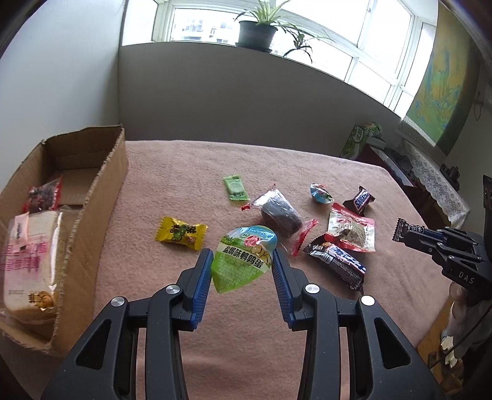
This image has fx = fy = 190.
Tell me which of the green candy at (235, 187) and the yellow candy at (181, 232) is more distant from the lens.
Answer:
the green candy
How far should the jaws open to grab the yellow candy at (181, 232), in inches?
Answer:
0.9 inches
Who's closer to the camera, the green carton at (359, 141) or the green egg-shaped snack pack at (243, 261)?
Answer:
the green egg-shaped snack pack
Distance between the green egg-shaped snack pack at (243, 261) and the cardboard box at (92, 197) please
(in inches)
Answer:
5.1 inches
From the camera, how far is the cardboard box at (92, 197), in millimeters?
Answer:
118 millimeters
